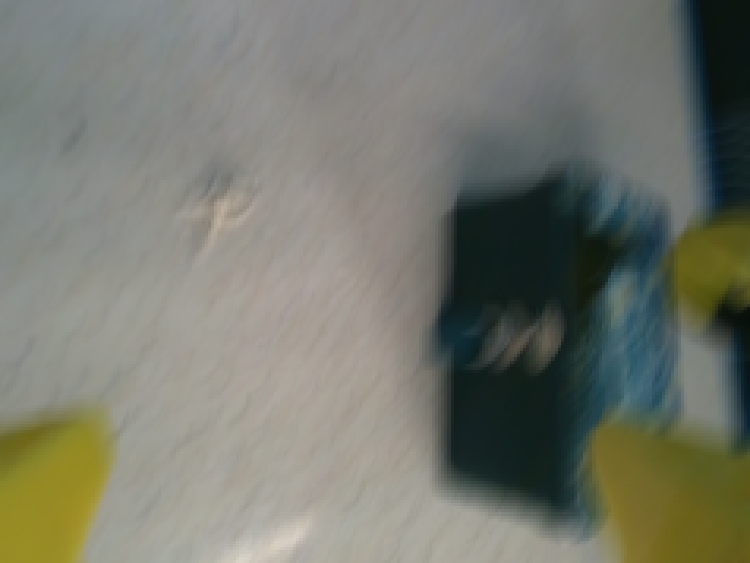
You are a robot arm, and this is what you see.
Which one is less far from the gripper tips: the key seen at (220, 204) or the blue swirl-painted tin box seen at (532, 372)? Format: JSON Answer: {"answer": "key"}
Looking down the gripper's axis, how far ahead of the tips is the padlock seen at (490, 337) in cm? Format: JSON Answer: {"answer_cm": 15.0}
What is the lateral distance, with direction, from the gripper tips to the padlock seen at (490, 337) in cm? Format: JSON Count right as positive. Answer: {"right_cm": 7.6}
